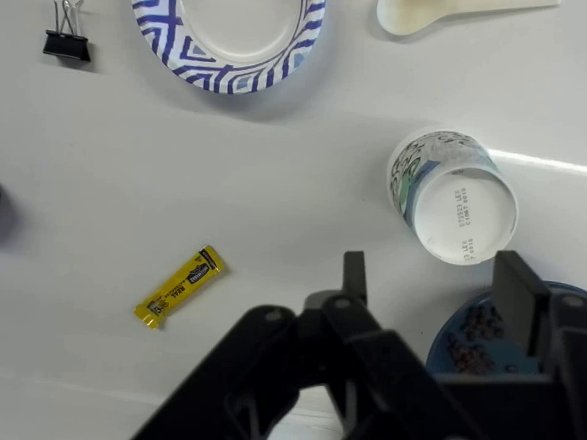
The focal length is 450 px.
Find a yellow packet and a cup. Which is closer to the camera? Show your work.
Yellow packet: pixel (205, 264), depth: about 43.3 cm
Cup: pixel (452, 196), depth: about 27.8 cm
Comparison: 27.8 < 43.3
Closer to the camera: cup
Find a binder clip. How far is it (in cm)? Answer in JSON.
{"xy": [66, 43], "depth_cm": 38.0}
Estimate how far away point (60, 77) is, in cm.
40.1
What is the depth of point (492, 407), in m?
0.09
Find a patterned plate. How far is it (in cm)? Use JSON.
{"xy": [243, 74], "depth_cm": 36.7}
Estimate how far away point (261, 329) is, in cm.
11.2
